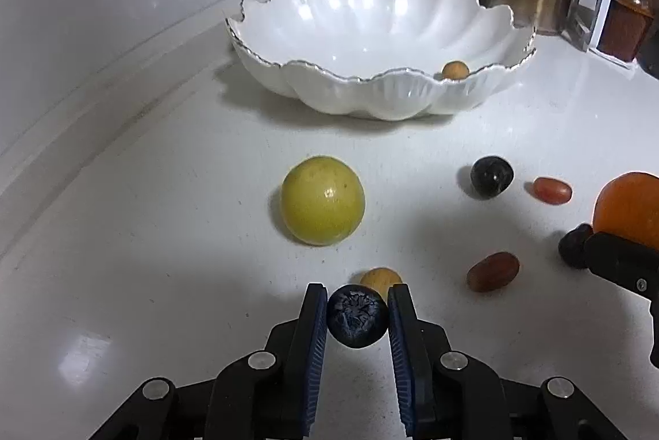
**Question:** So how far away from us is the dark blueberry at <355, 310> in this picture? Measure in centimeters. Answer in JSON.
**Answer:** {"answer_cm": 10.7}

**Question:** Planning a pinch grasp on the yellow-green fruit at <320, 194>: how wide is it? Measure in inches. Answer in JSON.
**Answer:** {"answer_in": 1.8}

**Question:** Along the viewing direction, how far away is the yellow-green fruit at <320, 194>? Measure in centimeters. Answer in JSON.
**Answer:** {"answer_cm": 17.7}

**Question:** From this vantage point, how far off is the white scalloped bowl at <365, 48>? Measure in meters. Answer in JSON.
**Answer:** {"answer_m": 0.357}

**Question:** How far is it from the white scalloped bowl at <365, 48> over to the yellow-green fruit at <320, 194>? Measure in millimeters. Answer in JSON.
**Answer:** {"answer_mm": 244}

